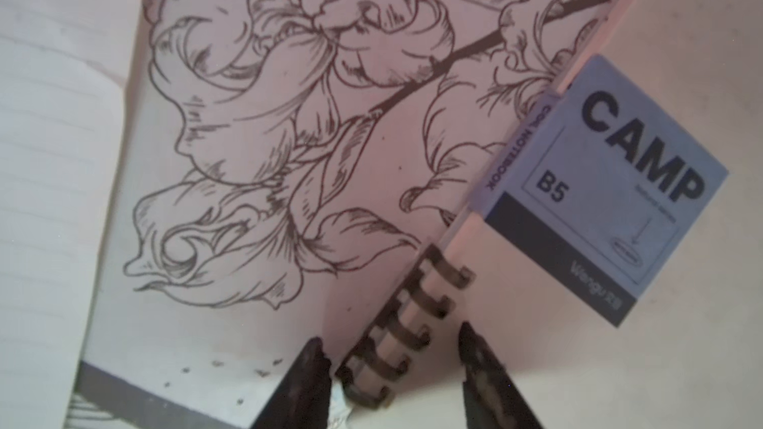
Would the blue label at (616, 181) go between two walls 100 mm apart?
yes
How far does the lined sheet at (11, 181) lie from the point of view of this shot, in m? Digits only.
0.089
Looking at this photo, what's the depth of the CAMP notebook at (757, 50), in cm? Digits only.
10.3
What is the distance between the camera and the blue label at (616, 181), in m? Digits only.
0.101
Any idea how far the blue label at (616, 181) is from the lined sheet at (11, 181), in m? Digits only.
0.166
